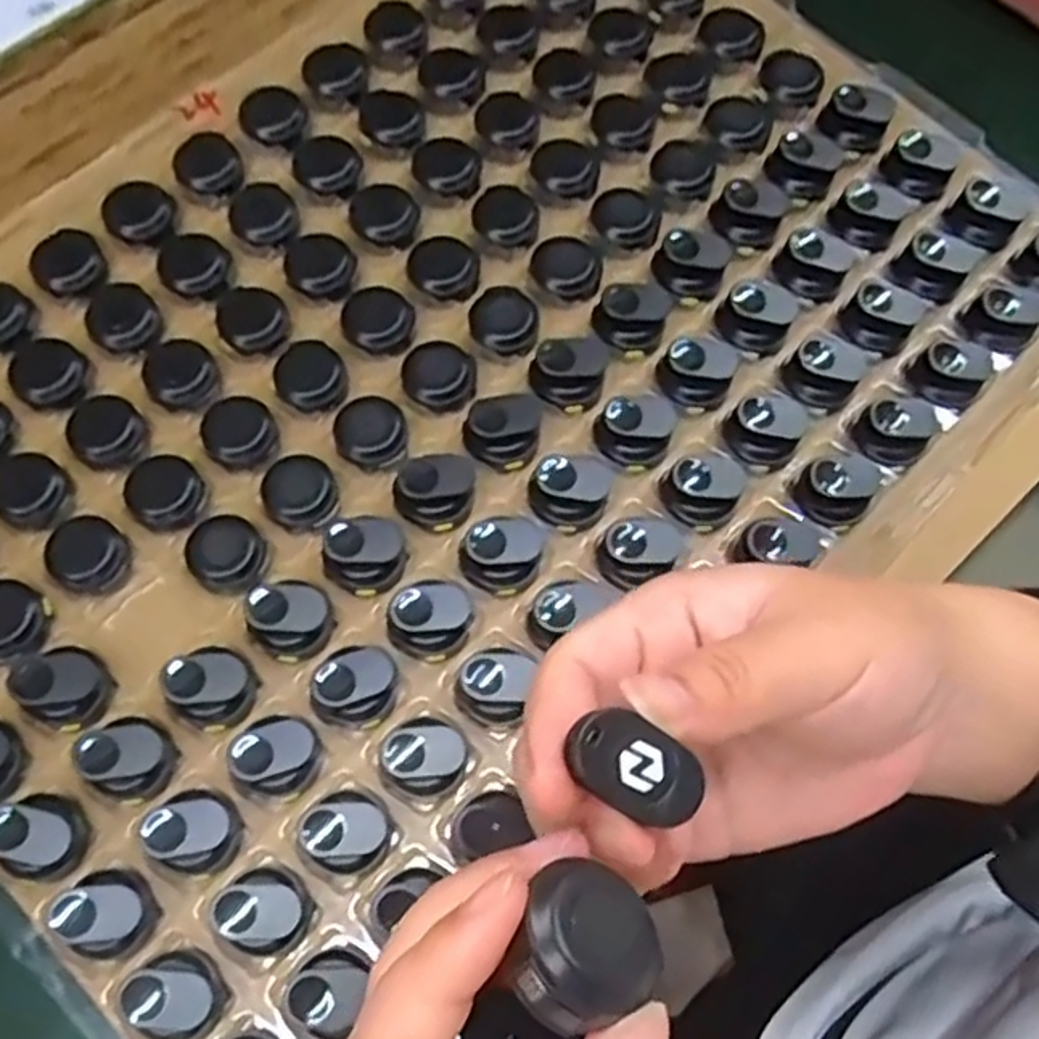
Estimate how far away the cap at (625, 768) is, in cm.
17.8
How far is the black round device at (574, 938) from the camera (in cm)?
16.8
